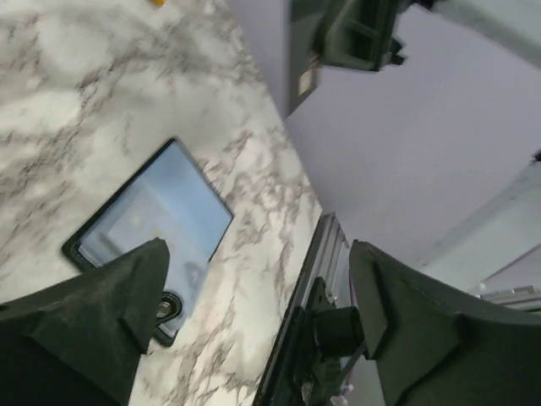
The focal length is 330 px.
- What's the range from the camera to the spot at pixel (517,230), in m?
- about 0.317 meters
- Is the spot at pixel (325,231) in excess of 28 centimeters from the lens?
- yes
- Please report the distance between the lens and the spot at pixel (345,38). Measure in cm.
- about 22.1 centimeters
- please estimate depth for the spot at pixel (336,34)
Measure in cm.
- about 19.5 centimeters
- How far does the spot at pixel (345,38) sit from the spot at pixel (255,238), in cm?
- about 24.8 centimeters
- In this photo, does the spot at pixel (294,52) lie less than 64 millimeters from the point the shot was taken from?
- no
